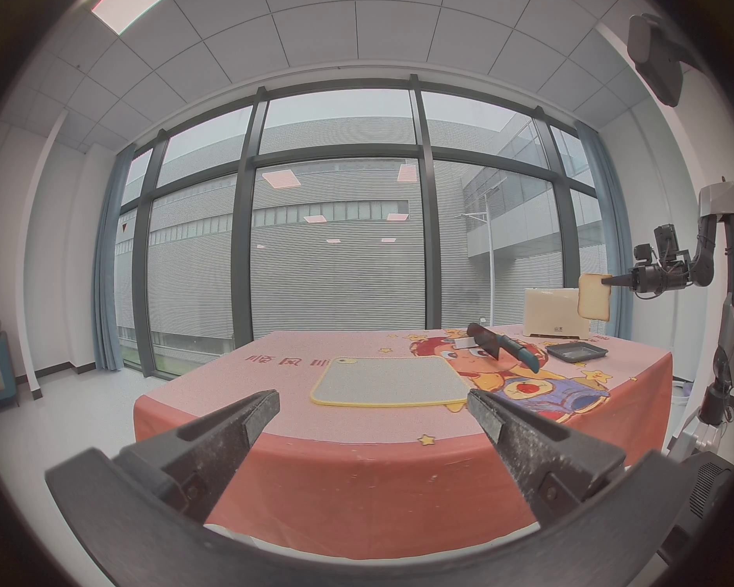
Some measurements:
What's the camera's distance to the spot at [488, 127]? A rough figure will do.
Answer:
Its depth is about 141 cm.
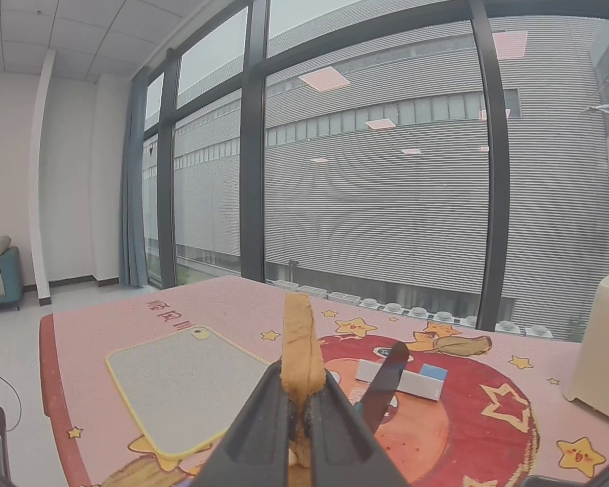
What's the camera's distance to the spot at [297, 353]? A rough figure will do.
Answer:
Its depth is about 8 cm.
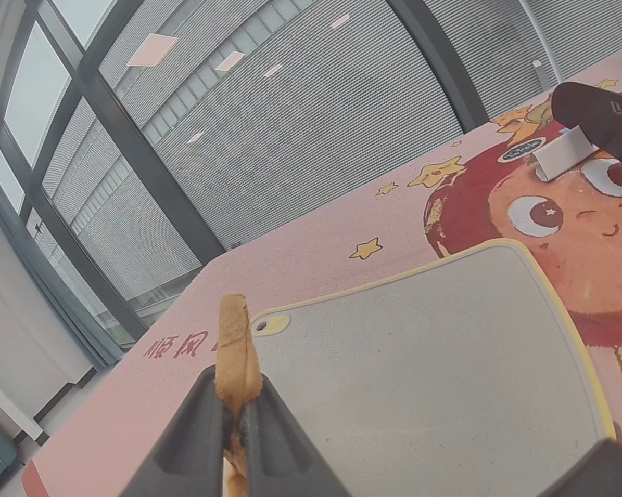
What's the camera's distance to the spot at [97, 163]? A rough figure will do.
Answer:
Its depth is about 143 cm.
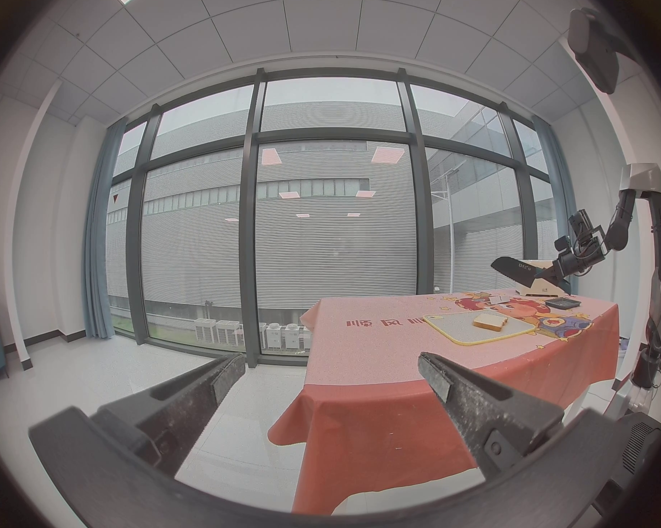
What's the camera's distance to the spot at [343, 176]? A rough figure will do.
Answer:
Its depth is about 152 cm.
